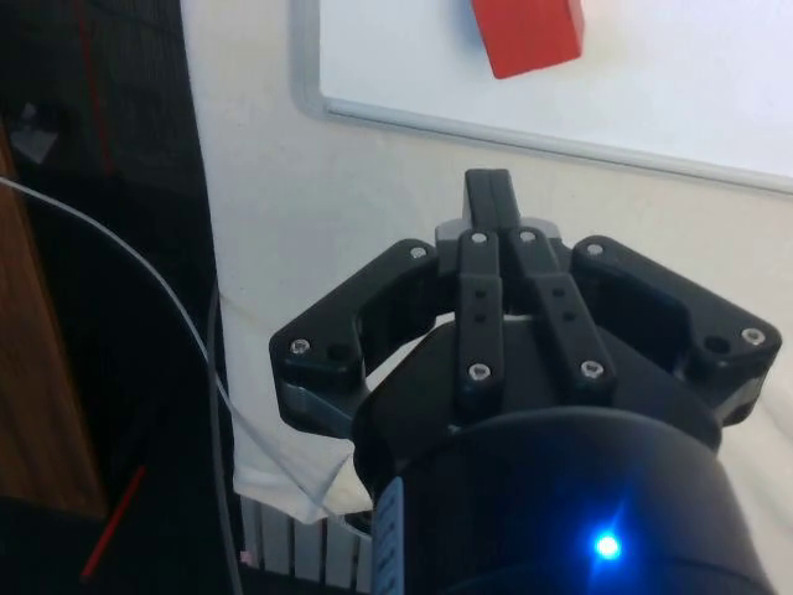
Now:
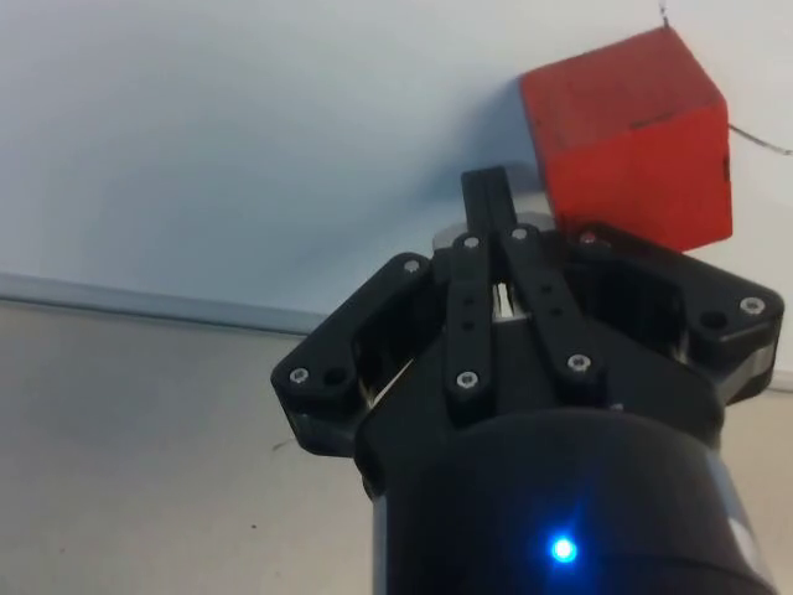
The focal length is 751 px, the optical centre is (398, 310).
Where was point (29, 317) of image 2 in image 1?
[346, 133]
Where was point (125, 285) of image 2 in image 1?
[405, 108]
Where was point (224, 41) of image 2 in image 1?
out of view
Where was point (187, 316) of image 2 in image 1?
[438, 131]
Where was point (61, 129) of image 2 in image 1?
[384, 0]
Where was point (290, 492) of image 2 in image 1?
hidden
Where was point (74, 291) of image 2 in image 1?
[376, 112]
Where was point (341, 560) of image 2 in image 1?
hidden
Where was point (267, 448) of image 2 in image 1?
hidden
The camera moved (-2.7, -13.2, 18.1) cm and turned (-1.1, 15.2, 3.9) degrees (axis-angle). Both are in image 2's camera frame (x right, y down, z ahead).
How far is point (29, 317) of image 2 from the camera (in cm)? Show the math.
Match in image 1: (346, 133)
Lens distortion: small
Corrected for the turn = (346, 133) rotated by (1.1, -15.2, -3.9) degrees = (123, 118)
Parallax in y = 118 − 317 = -199 px
Pixels from centre = 118 − 310 = -192 px
Depth = (focal length × move down − pixels from centre × move ahead) / parallax = (751 × (-13.2) − (-192) × 18.1) / (-199) = (-9913.2 − (-3475.2)) / (-199) = -6438 / (-199) = 32.4 cm
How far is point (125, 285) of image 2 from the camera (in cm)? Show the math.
Match in image 1: (405, 108)
Lens distortion: small
Corrected for the turn = (405, 108) rotated by (1.1, -15.2, -3.9) degrees = (186, 92)
Parallax in y = 92 − 285 = -193 px
Pixels from centre = 92 − 310 = -218 px
Depth = (focal length × move down − pixels from centre × move ahead) / parallax = (751 × (-13.2) − (-218) × 18.1) / (-193) = (-9913.2 − (-3945.8)) / (-193) = -5967.4 / (-193) = 30.9 cm
